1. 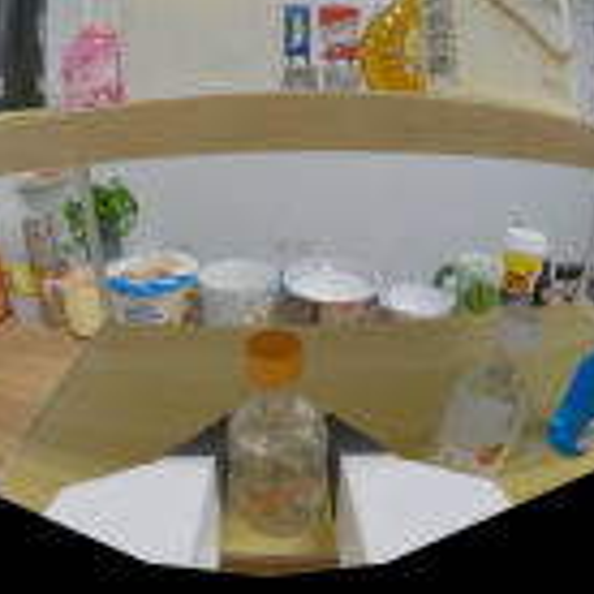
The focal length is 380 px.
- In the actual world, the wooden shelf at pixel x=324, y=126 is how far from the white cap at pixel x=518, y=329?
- 0.107 meters
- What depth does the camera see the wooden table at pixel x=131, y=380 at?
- 0.238 meters
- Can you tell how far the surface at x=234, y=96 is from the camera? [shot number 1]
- 0.057 meters
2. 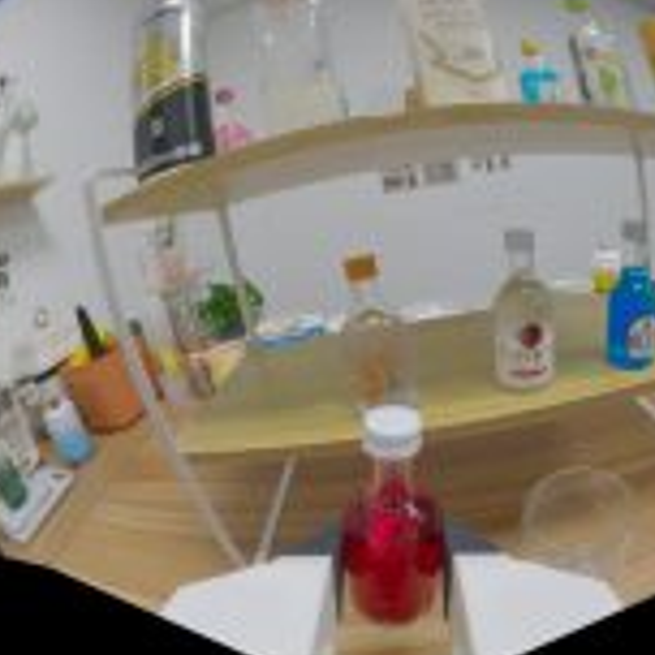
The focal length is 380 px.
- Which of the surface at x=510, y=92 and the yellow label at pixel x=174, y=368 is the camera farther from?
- The surface at x=510, y=92
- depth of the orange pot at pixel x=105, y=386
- 0.613 meters
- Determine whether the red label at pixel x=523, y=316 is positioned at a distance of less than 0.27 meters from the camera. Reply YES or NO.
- YES
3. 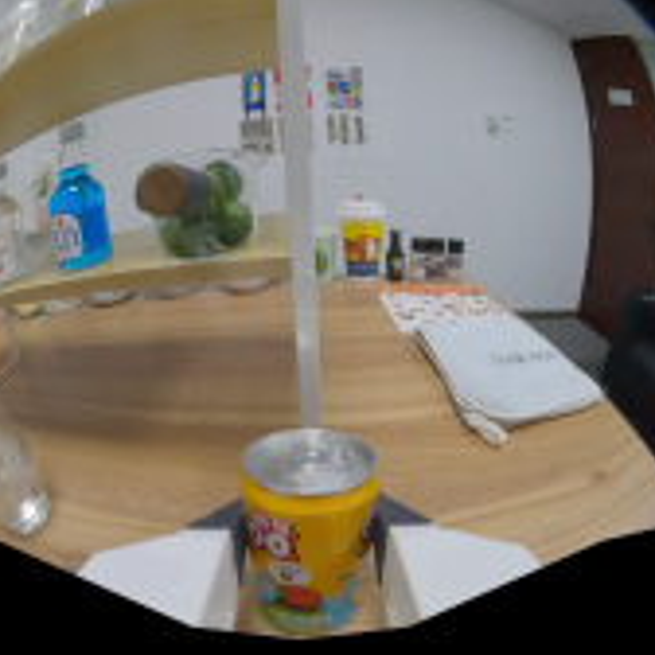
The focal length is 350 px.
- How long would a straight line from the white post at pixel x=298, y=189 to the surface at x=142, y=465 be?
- 0.235 meters
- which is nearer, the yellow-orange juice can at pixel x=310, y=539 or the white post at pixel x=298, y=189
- The yellow-orange juice can
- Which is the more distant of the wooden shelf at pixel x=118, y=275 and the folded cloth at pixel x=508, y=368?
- The folded cloth
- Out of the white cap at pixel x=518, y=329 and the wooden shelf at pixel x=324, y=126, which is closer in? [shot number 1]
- The wooden shelf
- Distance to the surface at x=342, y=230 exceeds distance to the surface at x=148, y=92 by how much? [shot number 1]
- 1.890 meters
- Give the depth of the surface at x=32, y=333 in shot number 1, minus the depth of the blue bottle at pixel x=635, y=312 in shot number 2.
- 0.356 meters
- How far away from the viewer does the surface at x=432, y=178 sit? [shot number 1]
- 1.856 meters
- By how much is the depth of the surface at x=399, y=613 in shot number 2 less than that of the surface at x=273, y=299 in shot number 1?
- 0.432 meters
